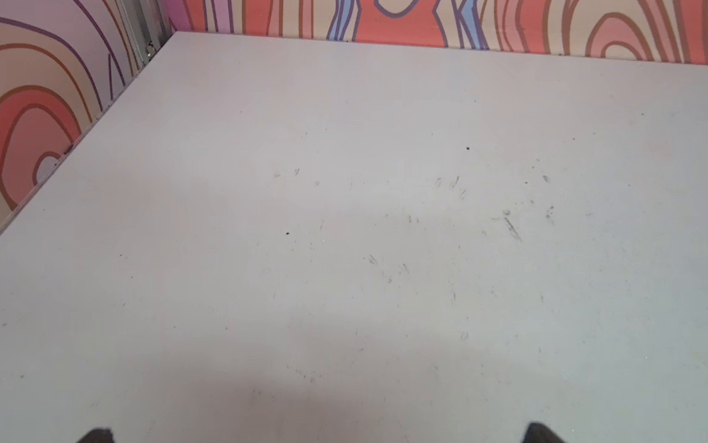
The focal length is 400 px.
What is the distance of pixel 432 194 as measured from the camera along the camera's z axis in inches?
10.53

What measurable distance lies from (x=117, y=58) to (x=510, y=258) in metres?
0.421

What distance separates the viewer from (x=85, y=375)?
17.8 cm

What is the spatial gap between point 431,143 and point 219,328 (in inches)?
7.53

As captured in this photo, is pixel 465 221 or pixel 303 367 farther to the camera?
pixel 465 221

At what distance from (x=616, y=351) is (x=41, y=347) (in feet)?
0.911

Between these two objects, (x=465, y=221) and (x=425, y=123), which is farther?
(x=425, y=123)

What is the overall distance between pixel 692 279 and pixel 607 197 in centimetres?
6.1

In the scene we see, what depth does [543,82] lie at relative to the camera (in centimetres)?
35.9

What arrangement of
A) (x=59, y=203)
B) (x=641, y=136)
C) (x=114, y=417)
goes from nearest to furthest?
(x=114, y=417)
(x=59, y=203)
(x=641, y=136)

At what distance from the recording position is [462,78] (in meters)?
0.361

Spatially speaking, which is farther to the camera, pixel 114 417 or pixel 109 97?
pixel 109 97

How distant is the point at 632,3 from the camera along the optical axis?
39.6cm

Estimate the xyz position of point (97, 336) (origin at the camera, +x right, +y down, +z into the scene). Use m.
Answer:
(-0.130, 0.054, 0.191)

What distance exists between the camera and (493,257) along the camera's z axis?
23.8 centimetres

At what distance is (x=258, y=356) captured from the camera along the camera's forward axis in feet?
0.625

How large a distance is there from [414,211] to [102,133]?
243 mm

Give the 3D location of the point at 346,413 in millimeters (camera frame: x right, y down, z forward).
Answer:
(-4, 78, 177)

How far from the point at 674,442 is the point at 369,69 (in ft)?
0.997

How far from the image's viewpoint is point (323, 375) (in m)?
0.187

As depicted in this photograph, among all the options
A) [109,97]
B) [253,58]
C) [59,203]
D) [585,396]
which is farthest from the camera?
[109,97]

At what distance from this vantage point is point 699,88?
0.360 metres

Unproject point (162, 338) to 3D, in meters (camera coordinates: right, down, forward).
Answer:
(-0.096, 0.055, 0.192)
